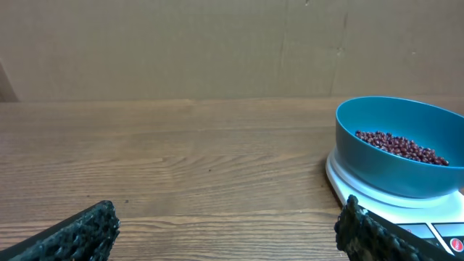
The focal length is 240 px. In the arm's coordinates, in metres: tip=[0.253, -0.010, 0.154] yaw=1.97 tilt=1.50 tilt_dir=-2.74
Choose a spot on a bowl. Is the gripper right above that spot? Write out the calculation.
Bowl: at (398, 163)
Going straight down, the gripper lands: below the image
Gap right in the image ~ 0.169 m
Gap up in the image ~ 0.123 m
Image right, in the arm's axes = (cos(yaw), sin(yaw)) = (cos(1.97), sin(1.97)) = (-0.389, 0.921)
Image up, in the arm's axes = (-sin(yaw), cos(yaw)) = (-0.921, -0.389)
Move = gap right * image right + gap up * image up = 0.169 * (-0.389, 0.921) + 0.123 * (-0.921, -0.389) = (-0.179, 0.108) m
New position = tip + move = (0.253, -0.010) + (-0.179, 0.108) = (0.074, 0.098) m
Length of the move = sqrt((-0.179)**2 + 0.108**2) = 0.209 m
Lined up (within 0.02 m)? 0.209 >= 0.02, so no
